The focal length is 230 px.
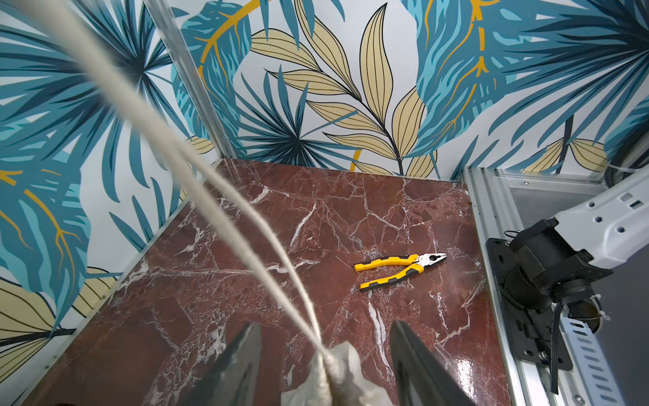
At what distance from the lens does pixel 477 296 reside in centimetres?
40.0

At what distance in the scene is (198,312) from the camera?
1.378ft

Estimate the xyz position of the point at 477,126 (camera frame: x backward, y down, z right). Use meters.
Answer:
(-0.532, -0.166, 0.360)

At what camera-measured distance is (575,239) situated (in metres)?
0.273

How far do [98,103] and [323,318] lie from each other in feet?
1.879

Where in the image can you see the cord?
[158, 123]

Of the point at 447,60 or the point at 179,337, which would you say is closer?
the point at 179,337

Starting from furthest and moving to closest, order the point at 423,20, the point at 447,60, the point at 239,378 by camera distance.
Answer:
the point at 447,60
the point at 423,20
the point at 239,378

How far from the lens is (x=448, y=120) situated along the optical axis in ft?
1.770

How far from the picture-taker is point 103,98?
0.448 metres

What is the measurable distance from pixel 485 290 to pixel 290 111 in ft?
1.906

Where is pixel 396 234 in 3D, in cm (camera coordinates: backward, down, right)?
(-49.6, 6.6, 15.7)

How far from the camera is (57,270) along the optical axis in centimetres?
40.6

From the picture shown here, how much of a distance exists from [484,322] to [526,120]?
1.364 feet

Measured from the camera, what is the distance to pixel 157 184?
57.2 cm

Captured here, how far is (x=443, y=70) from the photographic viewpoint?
0.471 meters

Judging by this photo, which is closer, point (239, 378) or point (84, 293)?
point (239, 378)

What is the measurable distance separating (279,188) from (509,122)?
22.25 inches
